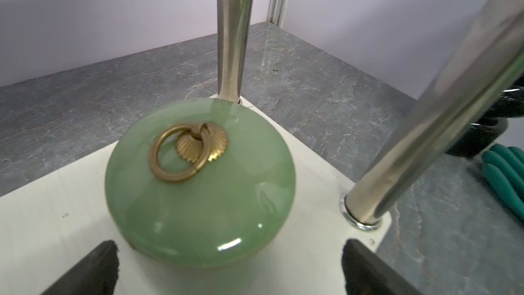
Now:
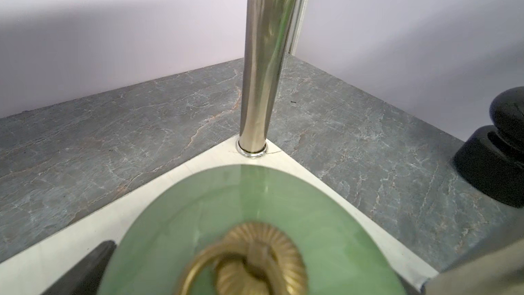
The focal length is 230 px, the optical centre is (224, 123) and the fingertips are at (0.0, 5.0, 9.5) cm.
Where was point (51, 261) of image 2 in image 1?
[69, 183]
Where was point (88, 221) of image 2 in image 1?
[94, 155]
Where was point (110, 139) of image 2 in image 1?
[107, 103]
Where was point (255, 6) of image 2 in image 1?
out of view
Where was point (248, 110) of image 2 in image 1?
[223, 69]
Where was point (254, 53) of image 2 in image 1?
[225, 20]
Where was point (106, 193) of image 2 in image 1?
[107, 145]
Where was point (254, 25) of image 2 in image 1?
out of view
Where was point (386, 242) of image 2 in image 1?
[325, 170]
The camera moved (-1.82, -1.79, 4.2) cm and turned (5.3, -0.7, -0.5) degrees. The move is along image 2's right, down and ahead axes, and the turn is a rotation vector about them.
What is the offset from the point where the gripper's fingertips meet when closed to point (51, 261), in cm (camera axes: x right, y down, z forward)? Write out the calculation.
Same point in image 1: (69, 183)
Lens distortion: small
Without the rotation = (69, 183) rotated by (-5.3, 0.7, 0.5) degrees = (68, 204)
Shift in y = 204 - 261 = -57 px
Pixels from centre = 204 - 123 = 81 px
Depth = (focal length * move down - pixels from centre * move ahead) / shift = (230 * (-1.79) - 81 * 4.2) / (-57) = (-411.7 - 340.2) / (-57) = -751.9 / (-57) = 13.2 cm
Right of the camera ~ -10.0 cm
Down from the camera ~ 7.4 cm
Offset = (right, down, depth) - fingertips = (-10.0, 7.4, 13.2) - (0.0, 5.0, 9.5) = (-10.0, 2.4, 3.7) cm
Between the fingers? no
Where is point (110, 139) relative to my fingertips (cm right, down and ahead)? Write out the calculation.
Same point in image 1: (107, 103)
Lens distortion: small, but non-square pixels can throw off triangulation
Depth by eye ~ 31.1 cm
Right of the camera = (x - centre x) * depth / focal length = (110 - 224) * 31.1 / 230 = -15.4 cm
Down from the camera = (y - centre y) * depth / focal length = (139 - 123) * 31.1 / 230 = 2.2 cm
Offset = (right, down, depth) - fingertips = (-15.4, 2.2, 31.1) - (0.0, 5.0, 9.5) = (-15.4, -2.8, 21.6) cm
Between the fingers? no
